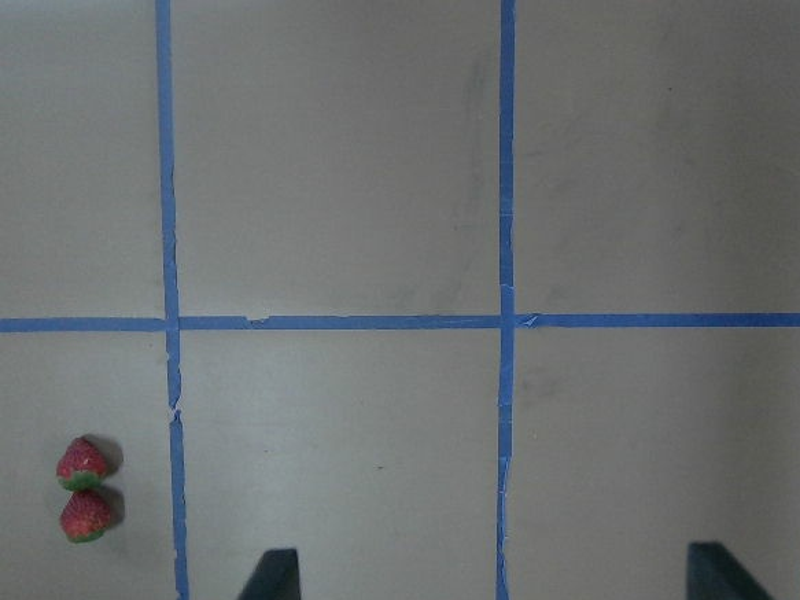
- Left of the end effector or right of it, where's the strawberry @ (80, 470)?
A) right B) left
- B
- How far must you still advance to be level with the strawberry @ (80, 470)?
A) 16 cm B) 28 cm
- B
